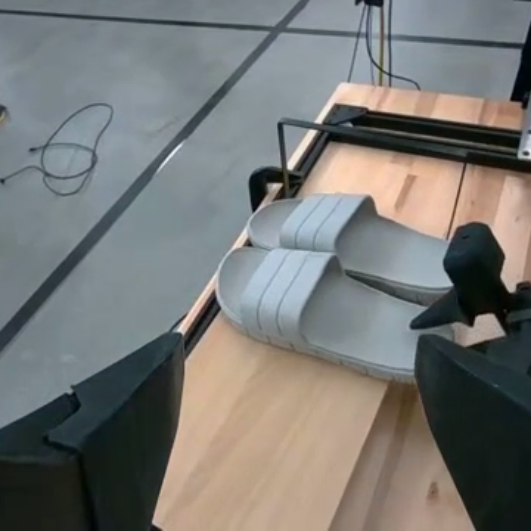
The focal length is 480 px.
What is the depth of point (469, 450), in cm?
8.4
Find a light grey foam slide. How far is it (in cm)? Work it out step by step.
Pixel: (291, 300)
Edges: (318, 356), (344, 274)
Apparent span = √((344 - 318)² + (356 - 274)²) = 86 px
Physical span ≈ 9.4 cm
Distance from the camera = focal length × physical span / apparent span = 480 × 9.4 / 86 = 52.5 cm
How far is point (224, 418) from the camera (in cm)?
46.7
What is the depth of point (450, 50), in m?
2.83
